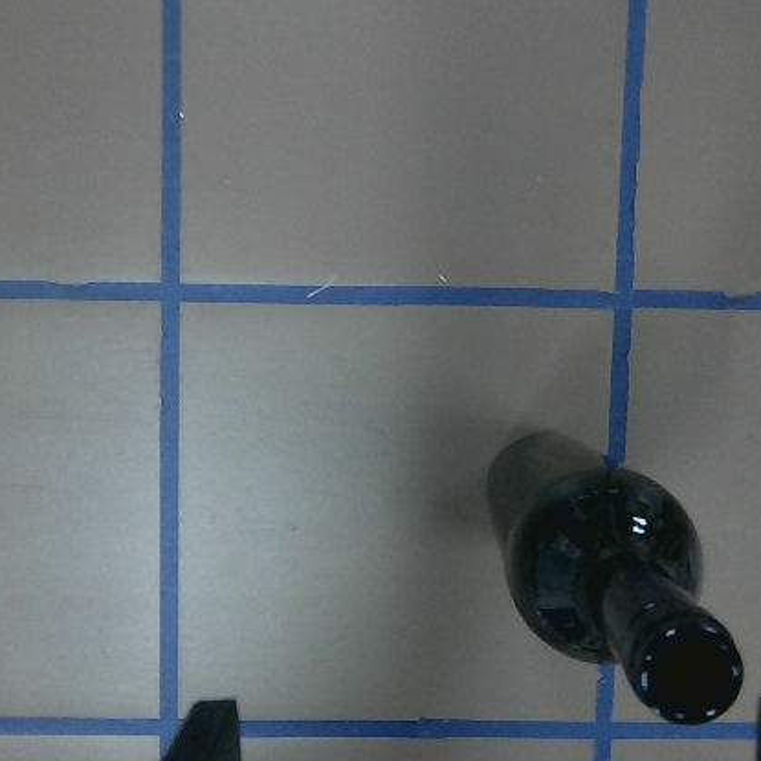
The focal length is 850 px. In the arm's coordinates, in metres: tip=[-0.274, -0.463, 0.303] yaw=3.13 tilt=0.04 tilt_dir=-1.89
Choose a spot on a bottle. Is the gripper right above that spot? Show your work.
Bottle: pixel (602, 560)
Where the gripper would land: (444, 479)
Offset right in the picture ≈ 0.047 m
Offset up in the picture ≈ 0.000 m
Picture right, in the arm's axes = (cos(yaw), sin(yaw)) = (cos(3.13), sin(3.13)) = (-1.000, 0.012)
Picture up, in the arm's axes = (-sin(yaw), cos(yaw)) = (-0.012, -1.000)
Move = offset right × picture right + offset up × picture up = 0.047 × (-1.000, 0.012) + 0.000 × (-0.012, -1.000) = (-0.047, 0.001) m
Goal = tip + move = (-0.274, -0.463) + (-0.047, 0.001) = (-0.321, -0.462) m
Length of the move = √((-0.047)² + 0.001²) = 0.047 m
Lined up (within 0.02 m)? 0.047 ≥ 0.02, so no
